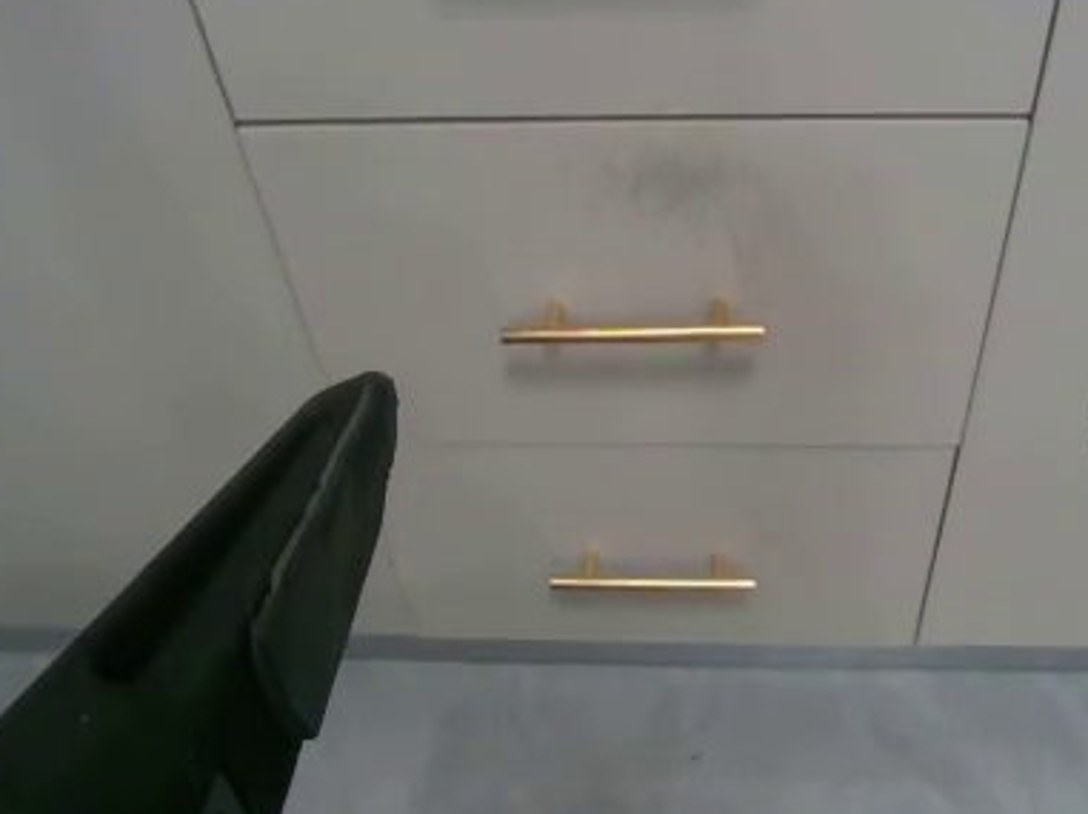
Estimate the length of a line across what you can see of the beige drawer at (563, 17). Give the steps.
Real span ~ 41.9 cm
Edges: (204, 17), (1049, 17)
Span in pixels = 1049 - 204 = 845 px
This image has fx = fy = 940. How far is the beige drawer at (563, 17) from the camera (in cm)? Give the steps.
Depth = focal length * real span / span in pixels = 940 * 41.9 / 845 = 46.6 cm
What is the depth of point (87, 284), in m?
0.57
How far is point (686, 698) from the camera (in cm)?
81.1
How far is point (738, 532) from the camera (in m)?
0.73
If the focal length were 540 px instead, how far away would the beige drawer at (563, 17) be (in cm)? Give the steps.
Depth = focal length * real span / span in pixels = 540 * 41.9 / 845 = 26.8 cm
